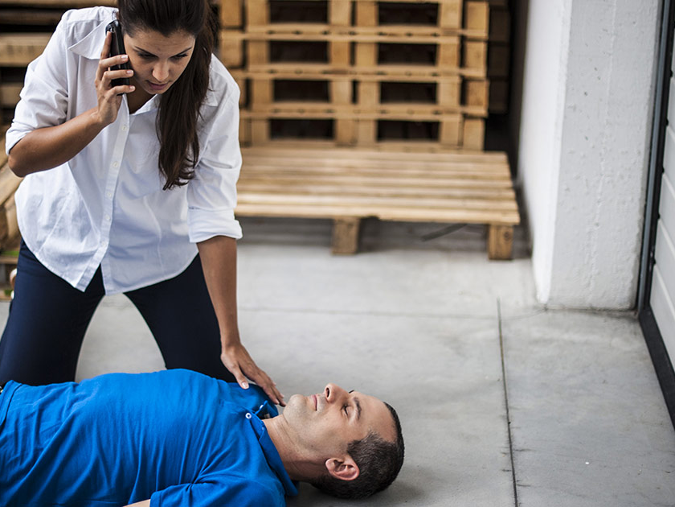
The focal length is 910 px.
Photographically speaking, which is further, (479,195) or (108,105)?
(479,195)

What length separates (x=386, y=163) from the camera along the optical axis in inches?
241

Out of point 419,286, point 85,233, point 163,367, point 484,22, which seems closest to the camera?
point 85,233

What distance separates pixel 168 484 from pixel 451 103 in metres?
4.03

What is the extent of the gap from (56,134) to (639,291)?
10.0 feet

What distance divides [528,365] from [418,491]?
1.15 metres

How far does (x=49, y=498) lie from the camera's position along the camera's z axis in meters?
2.79

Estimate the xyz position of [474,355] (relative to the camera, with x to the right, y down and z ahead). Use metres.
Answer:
(0.64, 0.48, 4.31)

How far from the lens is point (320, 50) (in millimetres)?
6638

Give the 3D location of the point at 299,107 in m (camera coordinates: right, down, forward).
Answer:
(-0.26, -1.00, 6.24)

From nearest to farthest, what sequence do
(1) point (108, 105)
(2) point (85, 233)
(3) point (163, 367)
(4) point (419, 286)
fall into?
1. (1) point (108, 105)
2. (2) point (85, 233)
3. (3) point (163, 367)
4. (4) point (419, 286)

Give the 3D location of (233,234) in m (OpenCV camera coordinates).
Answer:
(-0.38, -0.07, 3.28)

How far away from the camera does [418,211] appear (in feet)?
17.6

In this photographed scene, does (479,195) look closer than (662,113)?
No

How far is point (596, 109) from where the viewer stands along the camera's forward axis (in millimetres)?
4420

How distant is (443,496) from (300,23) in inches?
146

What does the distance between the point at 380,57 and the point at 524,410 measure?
3460 mm

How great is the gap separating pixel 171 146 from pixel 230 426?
98 centimetres

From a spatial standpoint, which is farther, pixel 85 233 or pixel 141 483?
pixel 85 233

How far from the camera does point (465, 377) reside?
162 inches

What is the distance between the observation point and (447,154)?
6322 mm

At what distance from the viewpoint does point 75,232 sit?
131 inches

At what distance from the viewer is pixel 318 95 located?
6602mm
